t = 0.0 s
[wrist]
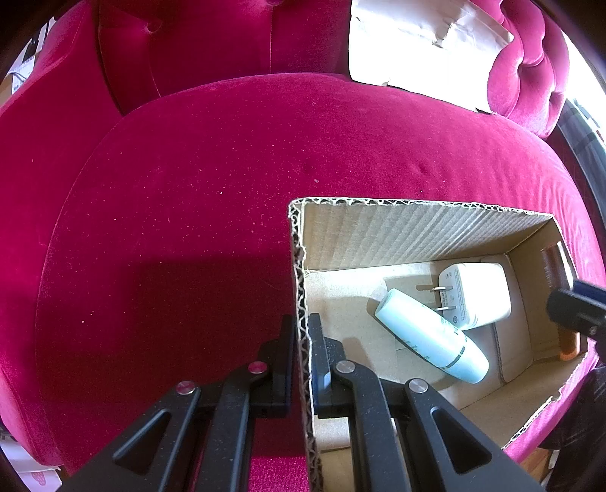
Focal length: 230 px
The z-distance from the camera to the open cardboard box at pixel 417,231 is 11 cm.
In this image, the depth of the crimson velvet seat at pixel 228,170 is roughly 17 cm.
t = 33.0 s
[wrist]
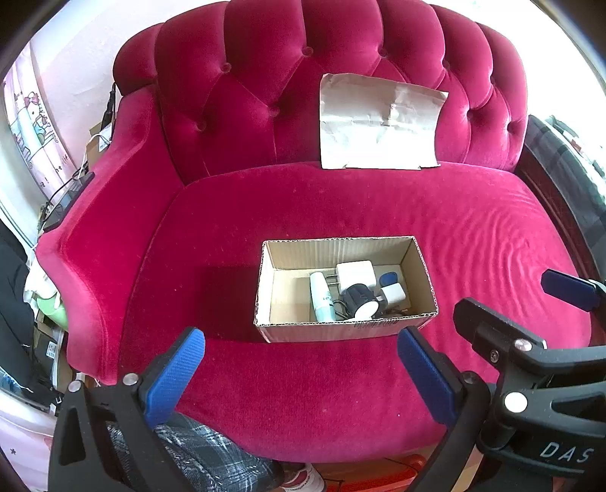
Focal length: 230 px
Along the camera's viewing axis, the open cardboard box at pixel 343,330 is 25 cm out.
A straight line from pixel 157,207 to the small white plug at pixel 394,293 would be 52 cm long.
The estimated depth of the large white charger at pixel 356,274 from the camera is 31 cm.
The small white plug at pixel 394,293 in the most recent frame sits 29 cm from the camera.
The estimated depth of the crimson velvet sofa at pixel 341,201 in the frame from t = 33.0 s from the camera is 43 cm.
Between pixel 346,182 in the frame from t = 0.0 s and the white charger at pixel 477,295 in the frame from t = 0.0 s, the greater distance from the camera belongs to pixel 346,182 in the frame from t = 0.0 s.
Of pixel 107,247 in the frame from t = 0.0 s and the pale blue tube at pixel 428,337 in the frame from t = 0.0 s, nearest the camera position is the pale blue tube at pixel 428,337 in the frame from t = 0.0 s.
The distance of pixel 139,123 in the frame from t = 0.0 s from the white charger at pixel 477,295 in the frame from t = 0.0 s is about 38 cm.
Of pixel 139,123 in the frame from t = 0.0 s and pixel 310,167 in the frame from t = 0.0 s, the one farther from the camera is pixel 139,123 in the frame from t = 0.0 s.
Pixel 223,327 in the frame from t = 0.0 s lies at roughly 12 cm from the camera.
